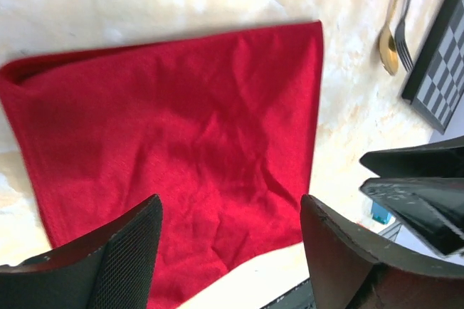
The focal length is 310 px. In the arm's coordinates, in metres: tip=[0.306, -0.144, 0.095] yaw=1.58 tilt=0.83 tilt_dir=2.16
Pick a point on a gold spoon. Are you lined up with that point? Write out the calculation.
Gold spoon: pixel (391, 45)
Spot straight below the gripper: (148, 152)
Offset right in the image ≈ 0.320 m
Offset up in the image ≈ 0.050 m
Image right, in the arm's axes = (cos(yaw), sin(yaw)) = (cos(1.58), sin(1.58)) = (-0.009, 1.000)
Image up, in the arm's axes = (-sin(yaw), cos(yaw)) = (-1.000, -0.009)
Move = offset right × image right + offset up × image up = 0.320 × (-0.009, 1.000) + 0.050 × (-1.000, -0.009) = (-0.053, 0.320) m
Target = tip + move = (0.306, -0.144) + (-0.053, 0.320) = (0.253, 0.176) m
Length of the move = √((-0.053)² + 0.320²) = 0.324 m
Lined up (within 0.02 m)? 0.324 ≥ 0.02, so no
